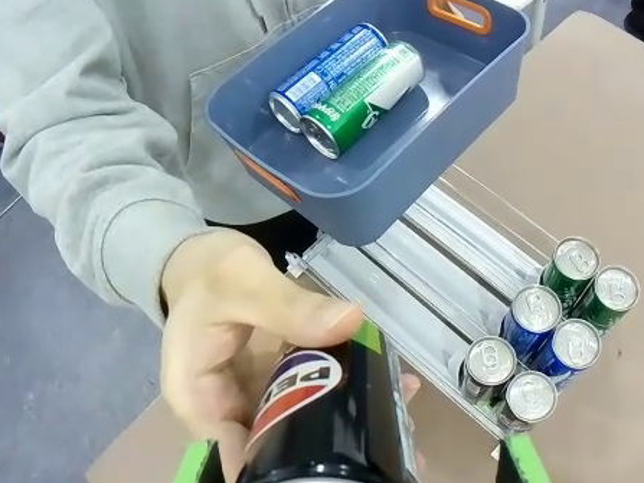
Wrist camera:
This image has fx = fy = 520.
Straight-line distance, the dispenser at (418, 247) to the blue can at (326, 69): 29.8cm.
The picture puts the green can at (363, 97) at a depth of 47.0cm.
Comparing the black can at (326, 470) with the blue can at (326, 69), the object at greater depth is the blue can.
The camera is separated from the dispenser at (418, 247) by 69.3cm.
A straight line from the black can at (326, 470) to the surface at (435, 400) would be 52.0cm long.
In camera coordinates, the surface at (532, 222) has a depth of 68.3cm.
